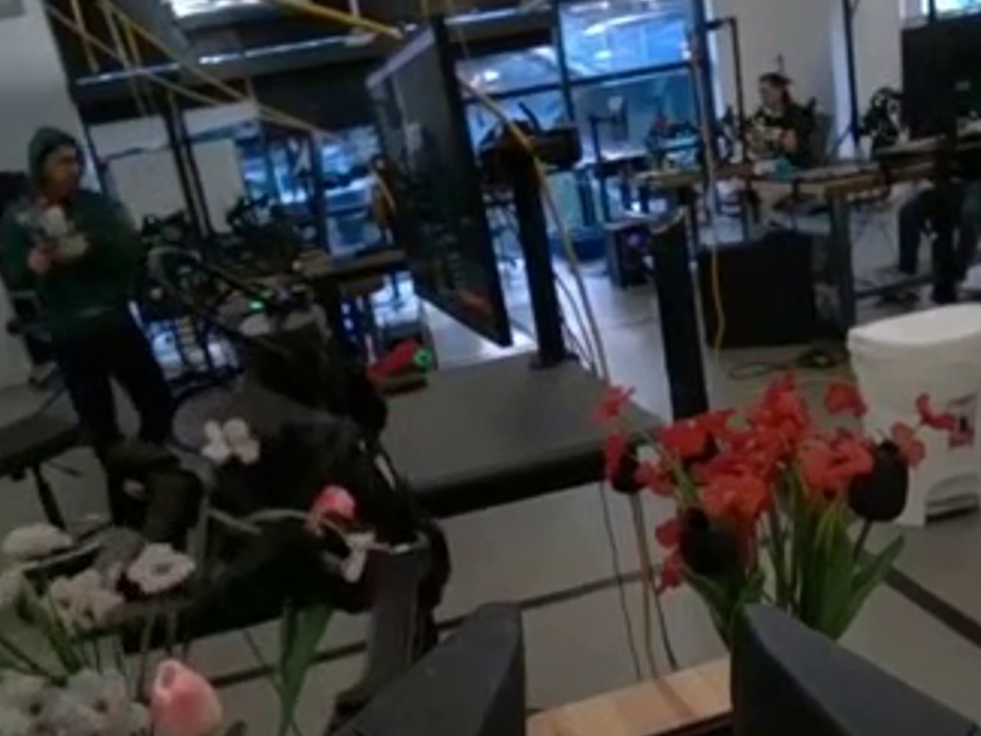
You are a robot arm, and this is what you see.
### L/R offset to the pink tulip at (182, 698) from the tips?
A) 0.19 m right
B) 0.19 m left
B

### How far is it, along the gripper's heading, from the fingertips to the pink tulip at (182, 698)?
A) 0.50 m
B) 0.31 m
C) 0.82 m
B

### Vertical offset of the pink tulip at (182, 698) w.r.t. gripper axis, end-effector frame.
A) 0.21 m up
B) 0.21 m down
B

